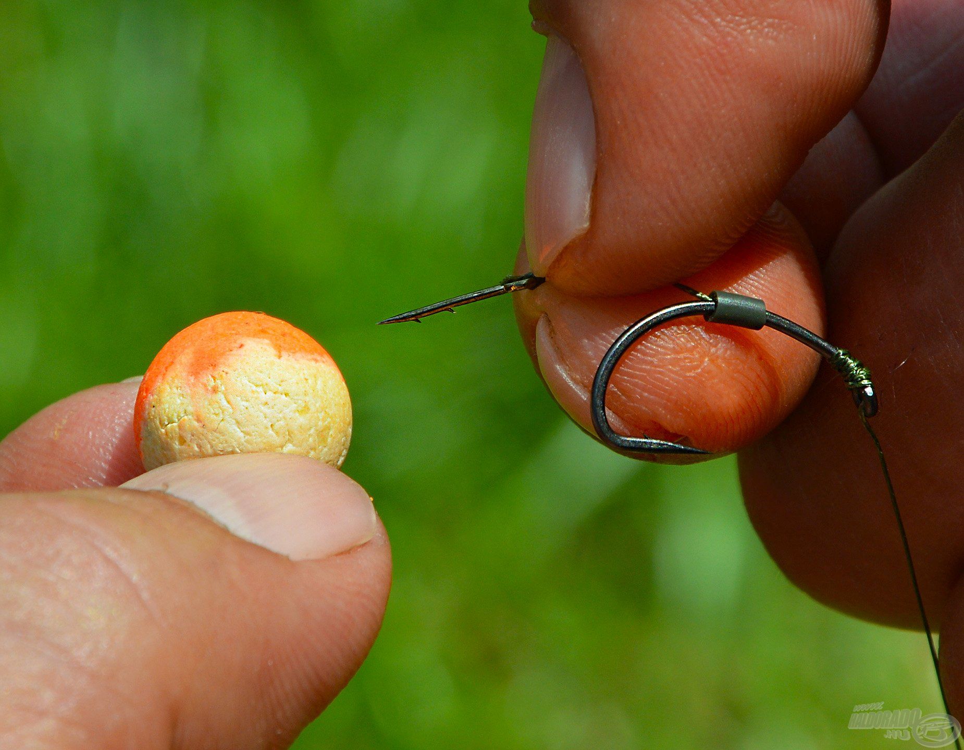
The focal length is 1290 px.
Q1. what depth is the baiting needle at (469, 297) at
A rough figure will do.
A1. Roughly 97 millimetres.

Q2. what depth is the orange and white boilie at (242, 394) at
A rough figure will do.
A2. Roughly 88 millimetres.

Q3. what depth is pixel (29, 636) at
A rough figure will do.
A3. Roughly 72 millimetres.

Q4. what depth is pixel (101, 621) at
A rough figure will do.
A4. Roughly 73 millimetres.

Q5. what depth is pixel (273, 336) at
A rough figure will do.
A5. Roughly 91 millimetres.

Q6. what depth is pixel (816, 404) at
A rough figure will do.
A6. Roughly 106 millimetres.

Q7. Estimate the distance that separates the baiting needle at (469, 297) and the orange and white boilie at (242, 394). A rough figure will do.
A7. 19 millimetres or so.

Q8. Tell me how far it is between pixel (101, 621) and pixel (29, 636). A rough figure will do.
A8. Approximately 4 millimetres.

